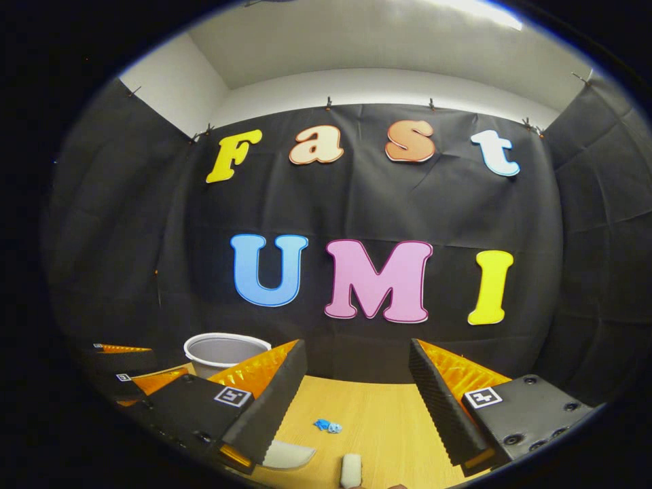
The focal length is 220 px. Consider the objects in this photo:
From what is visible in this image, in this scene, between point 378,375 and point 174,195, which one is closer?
point 378,375

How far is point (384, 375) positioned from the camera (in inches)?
25.22

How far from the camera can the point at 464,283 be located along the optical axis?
0.60 m

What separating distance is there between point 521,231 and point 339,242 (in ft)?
2.27

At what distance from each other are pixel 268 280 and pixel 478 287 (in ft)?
2.46

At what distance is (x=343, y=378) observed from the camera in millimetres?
678

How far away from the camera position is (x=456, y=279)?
610 millimetres

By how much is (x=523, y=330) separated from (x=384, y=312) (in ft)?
1.93

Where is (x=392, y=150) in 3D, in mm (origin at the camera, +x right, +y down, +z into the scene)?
(243, -410, 729)

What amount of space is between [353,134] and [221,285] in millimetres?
895

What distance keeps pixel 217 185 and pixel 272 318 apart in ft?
2.33

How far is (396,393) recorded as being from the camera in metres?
0.56

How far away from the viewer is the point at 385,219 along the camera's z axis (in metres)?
0.69

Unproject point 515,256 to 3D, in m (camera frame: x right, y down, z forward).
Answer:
(0.668, 0.044, 0.557)

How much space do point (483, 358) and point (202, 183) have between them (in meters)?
1.52

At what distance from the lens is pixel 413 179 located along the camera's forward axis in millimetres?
690

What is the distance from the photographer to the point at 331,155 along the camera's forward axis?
31.03 inches

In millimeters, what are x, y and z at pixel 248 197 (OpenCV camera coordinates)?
(-327, -218, 848)

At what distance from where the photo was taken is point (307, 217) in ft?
2.56

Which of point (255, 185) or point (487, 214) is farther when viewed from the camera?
point (255, 185)
